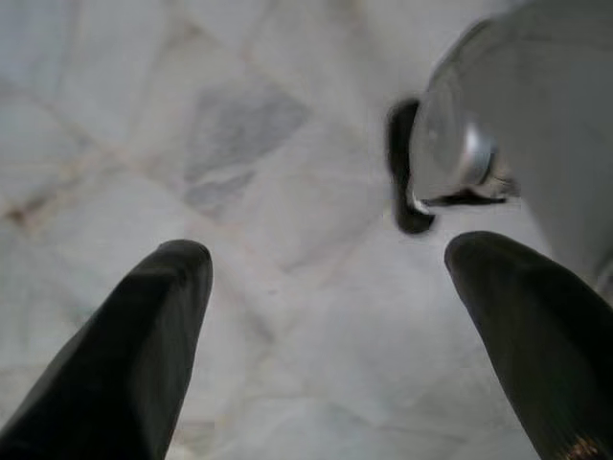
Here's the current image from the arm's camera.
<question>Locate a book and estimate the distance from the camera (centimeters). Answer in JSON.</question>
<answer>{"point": null, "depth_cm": null}</answer>
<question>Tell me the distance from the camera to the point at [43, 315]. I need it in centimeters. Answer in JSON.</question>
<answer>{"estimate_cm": 82.9}</answer>
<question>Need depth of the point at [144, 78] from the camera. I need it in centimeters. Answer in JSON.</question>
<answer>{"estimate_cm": 61.4}</answer>
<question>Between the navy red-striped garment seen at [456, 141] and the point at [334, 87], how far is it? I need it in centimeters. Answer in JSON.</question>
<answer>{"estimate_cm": null}</answer>
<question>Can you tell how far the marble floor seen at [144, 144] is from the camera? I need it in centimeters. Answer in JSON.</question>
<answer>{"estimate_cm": 64.6}</answer>
